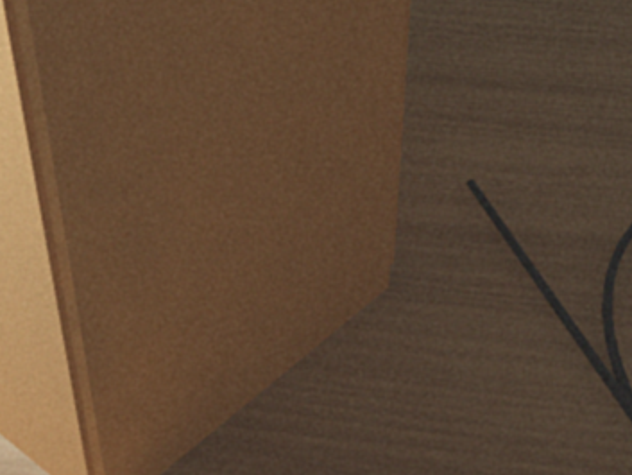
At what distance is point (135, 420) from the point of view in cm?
42.5

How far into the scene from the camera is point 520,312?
538 mm

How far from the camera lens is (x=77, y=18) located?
0.316 m

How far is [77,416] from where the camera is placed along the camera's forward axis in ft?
1.333

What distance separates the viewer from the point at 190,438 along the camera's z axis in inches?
18.22

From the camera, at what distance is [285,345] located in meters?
0.494

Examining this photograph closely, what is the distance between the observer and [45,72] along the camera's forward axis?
31.5cm

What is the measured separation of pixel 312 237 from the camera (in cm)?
47.3

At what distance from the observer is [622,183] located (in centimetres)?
62.6
